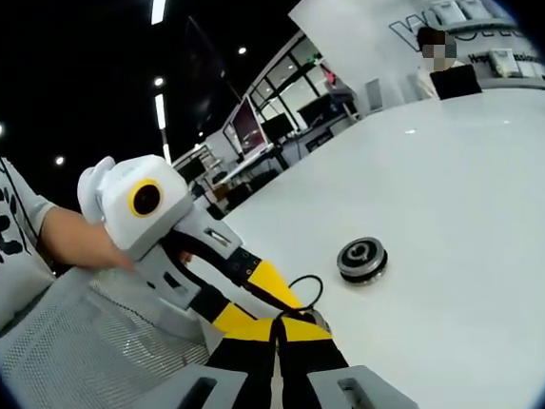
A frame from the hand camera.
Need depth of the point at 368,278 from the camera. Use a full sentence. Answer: Relative to the camera, the point at 368,278 sits at a depth of 0.14 m.
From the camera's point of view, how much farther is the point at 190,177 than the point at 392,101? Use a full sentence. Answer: The depth gap between the point at 392,101 and the farther point at 190,177 is 1.44 m.
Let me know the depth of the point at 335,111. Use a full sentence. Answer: The z-distance from the camera to the point at 335,111 is 2.26 m.
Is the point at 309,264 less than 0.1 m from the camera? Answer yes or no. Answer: No.
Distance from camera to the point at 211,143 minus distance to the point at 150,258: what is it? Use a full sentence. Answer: From the viewpoint, the point at 211,143 is farther than the point at 150,258 by approximately 4.60 m.
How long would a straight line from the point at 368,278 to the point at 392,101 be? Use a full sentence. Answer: As the crow flies, the point at 368,278 to the point at 392,101 is 2.48 m.
